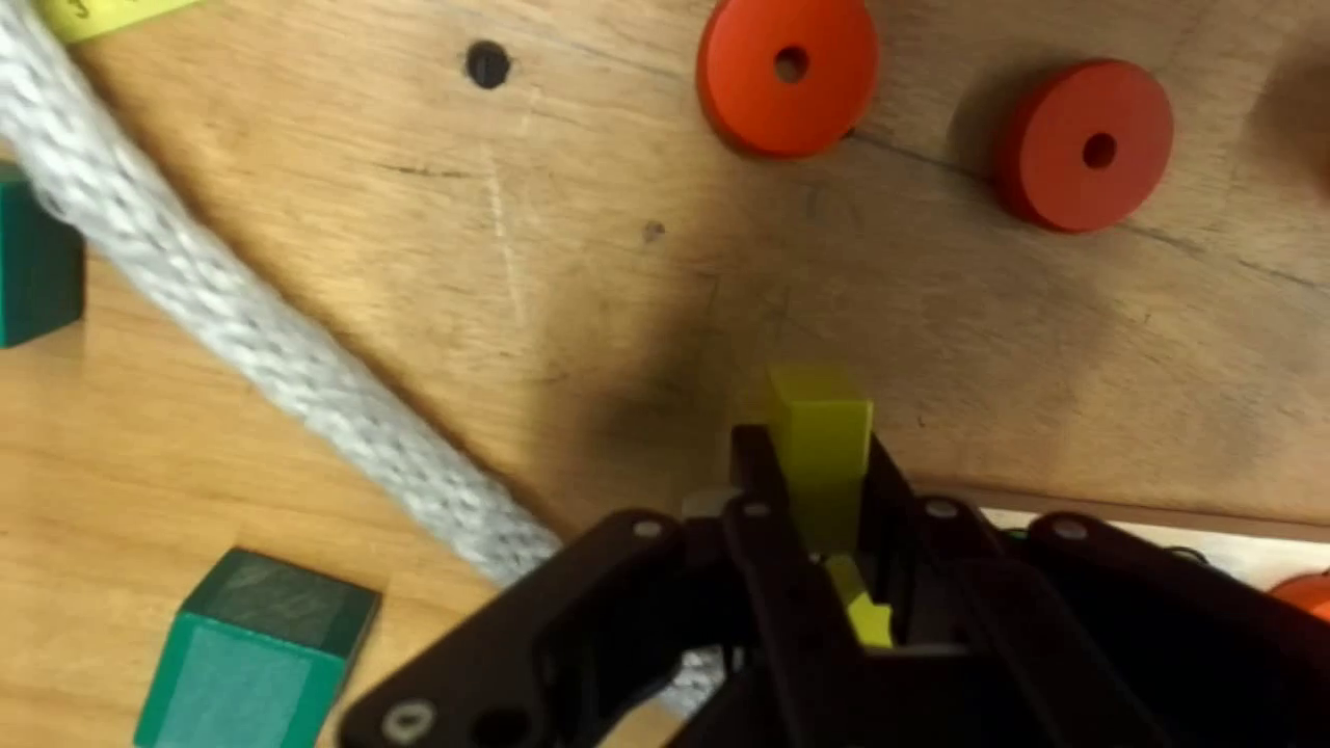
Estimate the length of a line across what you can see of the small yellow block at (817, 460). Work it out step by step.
True span ≈ 1.7 cm
Endpoints: (777, 457), (867, 465)
Span in the image = √((867 − 777)² + (465 − 457)²) = 90 px
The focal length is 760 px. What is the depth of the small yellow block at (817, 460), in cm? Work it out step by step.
Depth = focal length × true span ÷ span in the image = 760 × 1.7 ÷ 90 = 14.4 cm
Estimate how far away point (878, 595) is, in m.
0.14
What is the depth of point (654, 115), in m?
0.16
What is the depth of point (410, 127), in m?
0.16
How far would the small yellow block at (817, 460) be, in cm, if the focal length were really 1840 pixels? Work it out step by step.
Depth = focal length × true span ÷ span in the image = 1840 × 1.7 ÷ 90 = 34.8 cm
